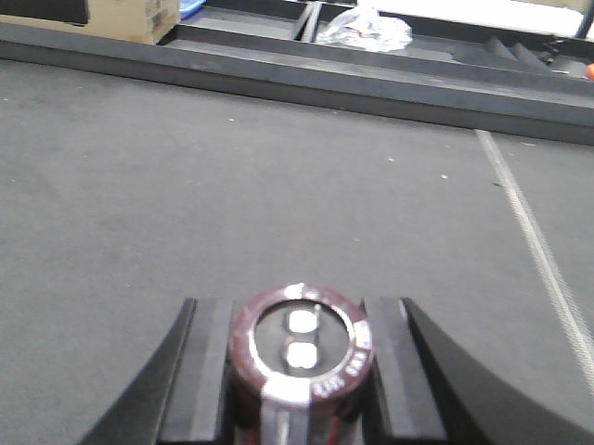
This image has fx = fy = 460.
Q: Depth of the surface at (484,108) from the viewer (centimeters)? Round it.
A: 91 centimeters
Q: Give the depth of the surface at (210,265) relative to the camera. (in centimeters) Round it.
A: 57 centimeters
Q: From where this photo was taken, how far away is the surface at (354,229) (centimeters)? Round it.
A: 66 centimeters
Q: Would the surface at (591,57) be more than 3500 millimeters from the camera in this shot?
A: no
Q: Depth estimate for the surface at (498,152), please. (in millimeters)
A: 894 millimeters
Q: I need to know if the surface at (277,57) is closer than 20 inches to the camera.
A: no
